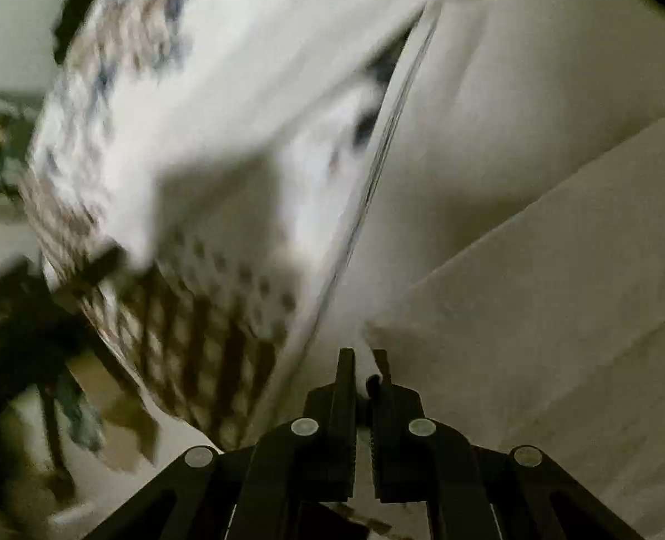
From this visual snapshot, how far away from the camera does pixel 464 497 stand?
0.050 metres

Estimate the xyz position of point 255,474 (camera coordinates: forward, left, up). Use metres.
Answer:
(0.060, 0.017, -0.042)

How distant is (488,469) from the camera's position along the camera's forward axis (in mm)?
64

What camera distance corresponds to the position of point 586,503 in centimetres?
4.1

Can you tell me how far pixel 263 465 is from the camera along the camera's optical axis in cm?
6.3

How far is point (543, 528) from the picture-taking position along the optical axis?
39mm

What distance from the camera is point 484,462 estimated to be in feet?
0.217

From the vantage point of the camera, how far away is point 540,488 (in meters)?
0.050

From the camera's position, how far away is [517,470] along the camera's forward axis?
0.057m

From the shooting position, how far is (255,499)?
0.053 meters

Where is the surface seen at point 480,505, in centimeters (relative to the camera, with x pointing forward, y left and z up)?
(4.7, -2.6, -4.4)

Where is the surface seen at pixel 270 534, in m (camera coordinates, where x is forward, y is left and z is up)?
(0.045, 0.012, -0.045)
